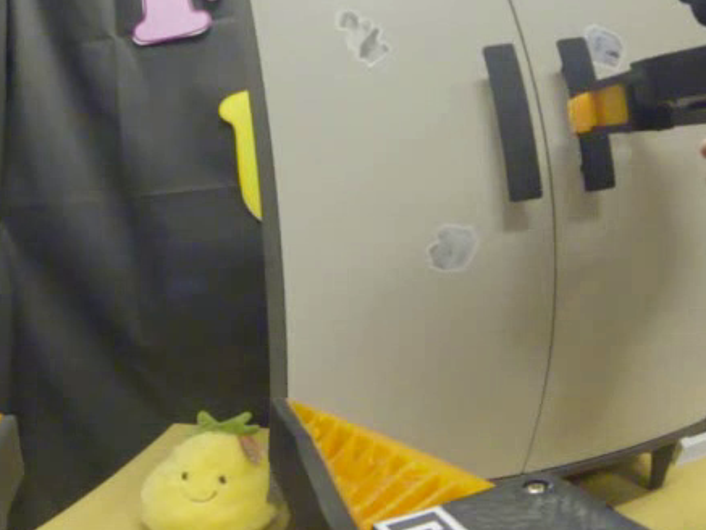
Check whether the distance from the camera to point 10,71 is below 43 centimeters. no
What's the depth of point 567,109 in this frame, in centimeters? 46.6 centimeters
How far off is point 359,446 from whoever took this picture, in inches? 5.4 inches
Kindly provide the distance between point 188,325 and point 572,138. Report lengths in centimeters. 88.2 centimeters
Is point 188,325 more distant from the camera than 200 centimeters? no
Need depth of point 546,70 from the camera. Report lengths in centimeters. 46.1 centimeters
